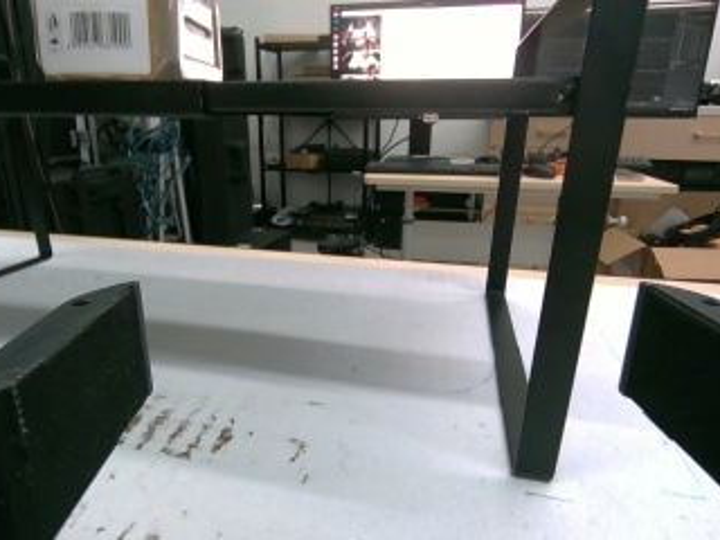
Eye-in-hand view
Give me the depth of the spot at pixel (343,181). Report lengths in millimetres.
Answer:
That's 3356 millimetres.
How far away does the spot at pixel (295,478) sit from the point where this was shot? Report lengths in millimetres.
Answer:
Somewhere near 192 millimetres.
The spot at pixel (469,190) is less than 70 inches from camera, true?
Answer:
yes
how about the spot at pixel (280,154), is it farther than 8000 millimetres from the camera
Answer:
no
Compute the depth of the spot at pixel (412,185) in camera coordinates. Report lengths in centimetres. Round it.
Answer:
129 centimetres or so.
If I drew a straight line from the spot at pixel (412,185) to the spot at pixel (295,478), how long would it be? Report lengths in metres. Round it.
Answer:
About 1.15 metres.
